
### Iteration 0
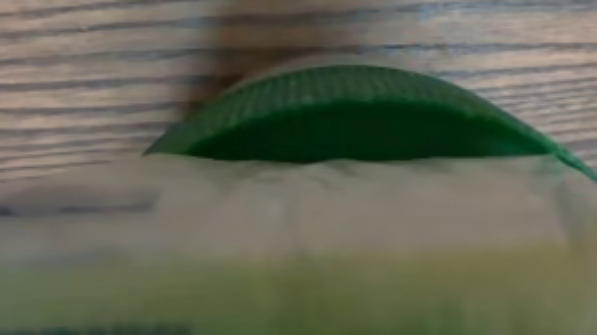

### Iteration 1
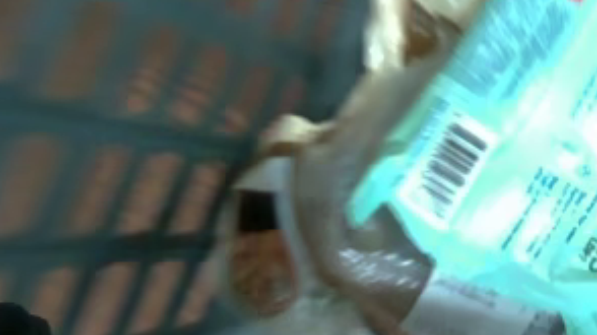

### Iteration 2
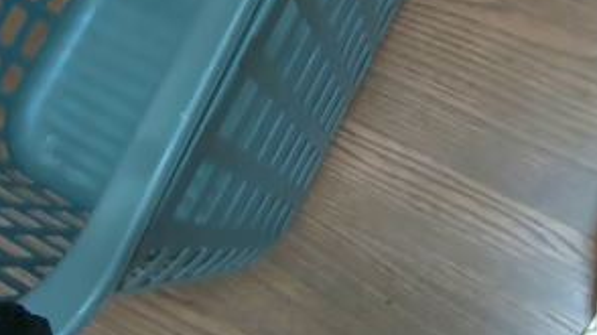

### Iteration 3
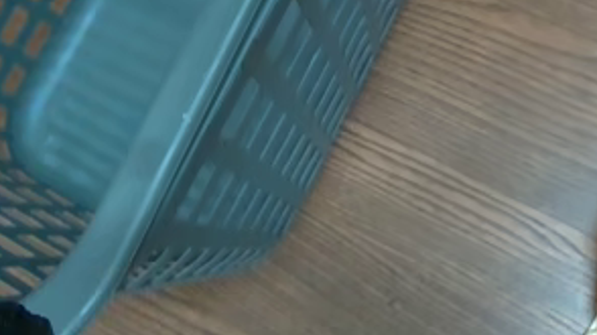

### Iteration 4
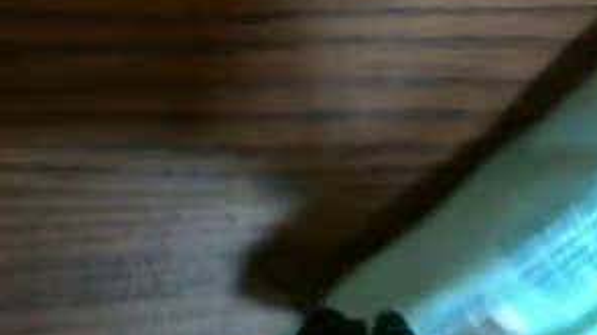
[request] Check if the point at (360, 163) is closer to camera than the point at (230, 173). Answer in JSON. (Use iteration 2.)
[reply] {"result": false}
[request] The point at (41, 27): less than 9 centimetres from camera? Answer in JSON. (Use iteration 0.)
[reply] {"result": false}
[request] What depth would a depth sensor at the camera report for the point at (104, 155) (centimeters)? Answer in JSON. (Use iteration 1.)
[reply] {"result_cm": 18.0}
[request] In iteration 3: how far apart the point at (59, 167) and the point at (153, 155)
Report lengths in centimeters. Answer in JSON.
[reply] {"result_cm": 33.2}
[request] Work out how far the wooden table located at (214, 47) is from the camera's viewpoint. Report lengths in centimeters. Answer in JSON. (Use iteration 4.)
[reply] {"result_cm": 10.0}
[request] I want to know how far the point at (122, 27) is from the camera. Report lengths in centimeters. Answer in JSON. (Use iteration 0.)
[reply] {"result_cm": 14.7}
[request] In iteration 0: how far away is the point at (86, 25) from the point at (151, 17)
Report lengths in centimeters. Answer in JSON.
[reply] {"result_cm": 1.4}
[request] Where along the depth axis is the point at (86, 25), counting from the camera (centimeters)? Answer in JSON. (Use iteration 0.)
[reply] {"result_cm": 14.7}
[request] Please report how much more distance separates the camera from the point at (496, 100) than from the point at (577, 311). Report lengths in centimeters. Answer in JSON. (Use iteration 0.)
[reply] {"result_cm": 9.4}
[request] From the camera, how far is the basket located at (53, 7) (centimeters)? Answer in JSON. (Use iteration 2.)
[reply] {"result_cm": 48.8}
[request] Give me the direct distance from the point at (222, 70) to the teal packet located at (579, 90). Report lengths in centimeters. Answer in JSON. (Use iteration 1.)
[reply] {"result_cm": 10.3}
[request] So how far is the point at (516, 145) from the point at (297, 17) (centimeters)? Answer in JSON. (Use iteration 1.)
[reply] {"result_cm": 8.8}
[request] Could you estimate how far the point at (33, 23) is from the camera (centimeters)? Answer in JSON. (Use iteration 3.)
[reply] {"result_cm": 47.9}
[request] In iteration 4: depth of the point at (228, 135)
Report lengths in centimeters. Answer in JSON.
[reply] {"result_cm": 10.7}
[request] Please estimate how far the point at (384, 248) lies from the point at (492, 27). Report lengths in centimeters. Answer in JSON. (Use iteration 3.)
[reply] {"result_cm": 17.1}
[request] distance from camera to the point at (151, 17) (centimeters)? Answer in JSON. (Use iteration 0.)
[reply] {"result_cm": 14.6}
